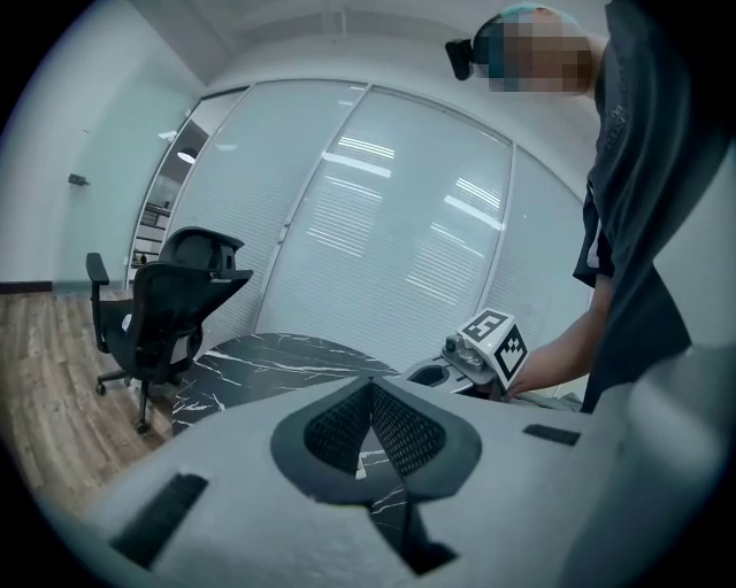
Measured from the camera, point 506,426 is 4.4cm away.
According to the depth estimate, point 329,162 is 82.8cm from the camera.
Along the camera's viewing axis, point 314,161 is 82.6cm out.
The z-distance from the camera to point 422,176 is 82.2cm.
